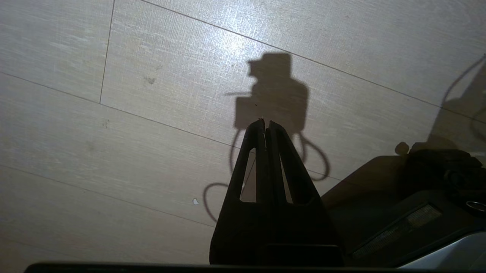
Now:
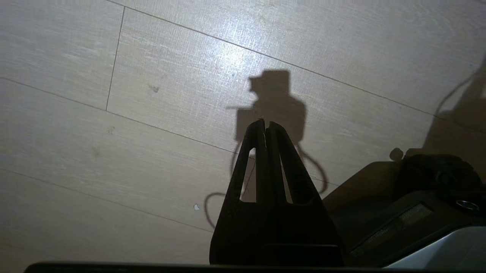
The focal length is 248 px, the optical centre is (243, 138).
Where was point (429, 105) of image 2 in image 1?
[438, 98]
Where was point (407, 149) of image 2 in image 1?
[413, 143]
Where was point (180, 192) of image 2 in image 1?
[179, 186]
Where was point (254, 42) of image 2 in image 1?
[255, 30]
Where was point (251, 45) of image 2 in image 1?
[252, 34]
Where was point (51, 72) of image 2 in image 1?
[40, 63]
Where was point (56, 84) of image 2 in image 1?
[46, 75]
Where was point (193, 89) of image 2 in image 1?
[190, 81]
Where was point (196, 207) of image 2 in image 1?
[195, 201]
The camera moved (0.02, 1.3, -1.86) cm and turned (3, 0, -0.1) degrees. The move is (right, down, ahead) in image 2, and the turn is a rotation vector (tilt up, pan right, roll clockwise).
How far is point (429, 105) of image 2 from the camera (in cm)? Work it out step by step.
Match in image 1: (438, 98)
Lens distortion: small
With the camera's turn undone = (438, 98) rotated by (-3, 0, 0.1) degrees = (437, 112)
Disparity in x = 437 - 429 = 8 px, too small to triangulate
Depth by eye ~ 47.0 cm
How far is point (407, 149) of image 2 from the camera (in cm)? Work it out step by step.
Match in image 1: (413, 143)
Lens distortion: small
With the camera's turn undone = (413, 143) rotated by (-3, 0, 0.1) degrees = (413, 156)
Disparity in y = 156 - 149 = 7 px, too small to triangulate
Depth by eye ~ 49.6 cm
